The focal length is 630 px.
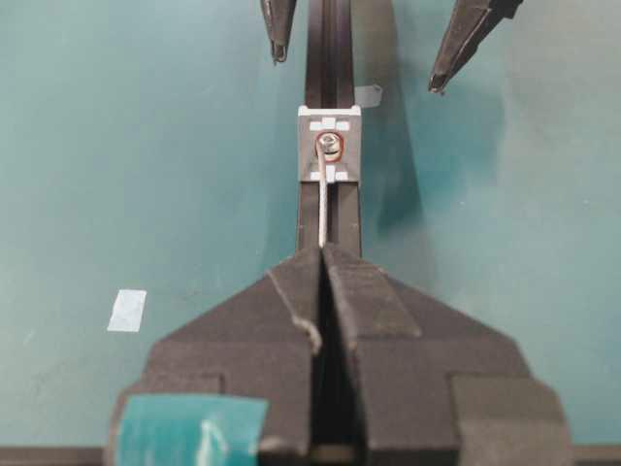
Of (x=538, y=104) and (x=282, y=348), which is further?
(x=538, y=104)

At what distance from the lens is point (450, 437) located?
0.226 feet

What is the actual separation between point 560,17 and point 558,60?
4.4cm

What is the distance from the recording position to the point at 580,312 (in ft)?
0.712

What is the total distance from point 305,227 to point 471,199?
0.088 m

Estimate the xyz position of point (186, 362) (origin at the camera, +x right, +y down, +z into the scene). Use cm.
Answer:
(-1.5, 1.5, 7.9)

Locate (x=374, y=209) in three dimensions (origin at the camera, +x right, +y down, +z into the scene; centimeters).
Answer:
(2.7, -1.3, 25.0)

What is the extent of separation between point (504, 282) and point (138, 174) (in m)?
0.151

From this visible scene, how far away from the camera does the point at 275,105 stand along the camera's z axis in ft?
0.962

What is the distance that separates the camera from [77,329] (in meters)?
0.211

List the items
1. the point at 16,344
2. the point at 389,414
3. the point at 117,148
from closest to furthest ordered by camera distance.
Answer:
the point at 389,414 → the point at 16,344 → the point at 117,148

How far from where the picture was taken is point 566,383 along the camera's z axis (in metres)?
0.199

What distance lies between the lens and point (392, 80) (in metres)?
0.308

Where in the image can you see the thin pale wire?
[322, 204]

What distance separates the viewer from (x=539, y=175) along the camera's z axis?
0.263 m

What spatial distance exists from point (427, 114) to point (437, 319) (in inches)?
8.33

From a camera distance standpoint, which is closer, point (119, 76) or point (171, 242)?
point (171, 242)

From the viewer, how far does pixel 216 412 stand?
0.070 m
